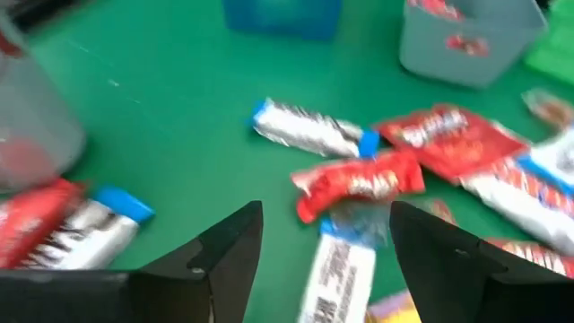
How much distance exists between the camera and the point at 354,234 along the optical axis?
0.162 m

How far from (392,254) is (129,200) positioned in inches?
5.95

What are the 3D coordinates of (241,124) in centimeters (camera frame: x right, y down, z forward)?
(-3.6, -3.0, 21.7)

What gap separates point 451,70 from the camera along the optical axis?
9.92 inches

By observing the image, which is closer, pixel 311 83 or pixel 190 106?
pixel 190 106

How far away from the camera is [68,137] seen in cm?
17.1

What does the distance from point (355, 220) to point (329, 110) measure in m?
0.099

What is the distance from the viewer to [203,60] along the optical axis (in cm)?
26.3

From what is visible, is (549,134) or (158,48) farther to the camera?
(158,48)

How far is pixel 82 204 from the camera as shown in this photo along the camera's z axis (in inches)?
6.24

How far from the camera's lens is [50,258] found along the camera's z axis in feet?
0.453

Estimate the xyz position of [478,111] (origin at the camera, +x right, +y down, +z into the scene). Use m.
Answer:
(0.162, -0.045, 0.246)

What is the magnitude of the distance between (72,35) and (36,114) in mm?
176

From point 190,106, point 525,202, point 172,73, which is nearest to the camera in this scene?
point 525,202

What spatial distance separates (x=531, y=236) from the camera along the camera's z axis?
0.173 metres

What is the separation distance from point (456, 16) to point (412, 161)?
0.196m

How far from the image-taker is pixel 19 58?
0.136m
